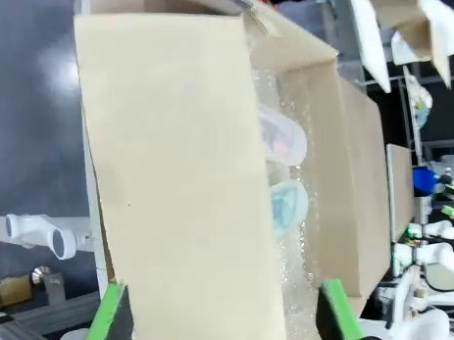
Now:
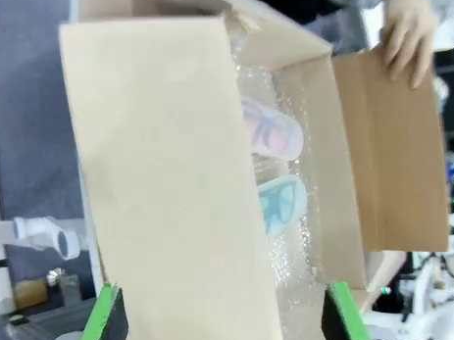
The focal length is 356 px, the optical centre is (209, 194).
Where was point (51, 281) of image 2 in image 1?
[35, 279]
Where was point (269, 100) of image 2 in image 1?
[272, 103]
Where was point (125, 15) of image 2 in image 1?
[136, 9]
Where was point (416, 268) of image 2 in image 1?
[396, 276]
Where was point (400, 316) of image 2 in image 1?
[384, 323]
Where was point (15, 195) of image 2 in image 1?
[1, 190]
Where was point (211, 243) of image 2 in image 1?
[225, 247]
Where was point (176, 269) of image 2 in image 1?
[190, 274]
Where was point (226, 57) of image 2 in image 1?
[244, 58]
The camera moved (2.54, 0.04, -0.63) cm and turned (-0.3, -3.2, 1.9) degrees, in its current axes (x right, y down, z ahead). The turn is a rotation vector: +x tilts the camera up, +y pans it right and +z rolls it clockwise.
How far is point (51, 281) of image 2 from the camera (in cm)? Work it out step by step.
In image 1: (35, 279)
Lens distortion: too large to triangulate
Estimated depth ≈ 104.2 cm
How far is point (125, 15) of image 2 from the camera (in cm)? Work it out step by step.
In image 1: (136, 9)
Lens distortion: too large to triangulate
Estimated depth ≈ 32.4 cm
